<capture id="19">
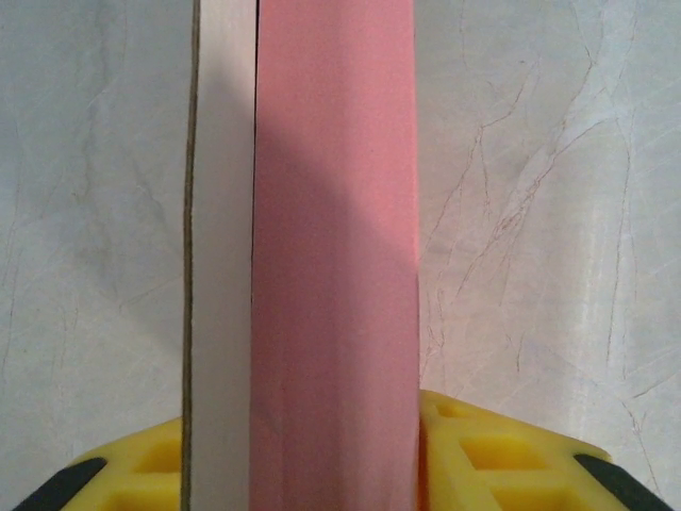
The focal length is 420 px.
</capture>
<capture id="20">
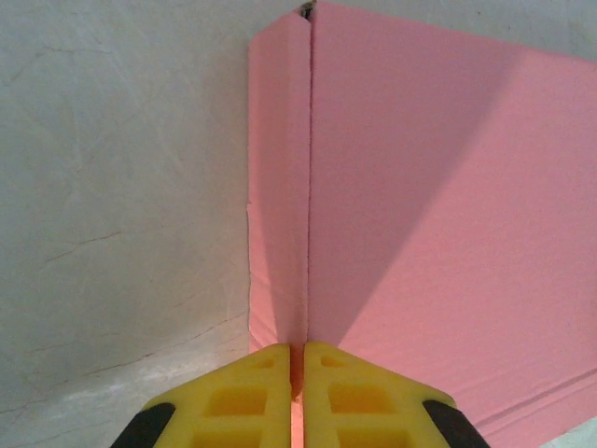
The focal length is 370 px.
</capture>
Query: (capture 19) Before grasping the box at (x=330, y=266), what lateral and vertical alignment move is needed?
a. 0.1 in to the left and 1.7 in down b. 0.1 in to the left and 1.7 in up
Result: b
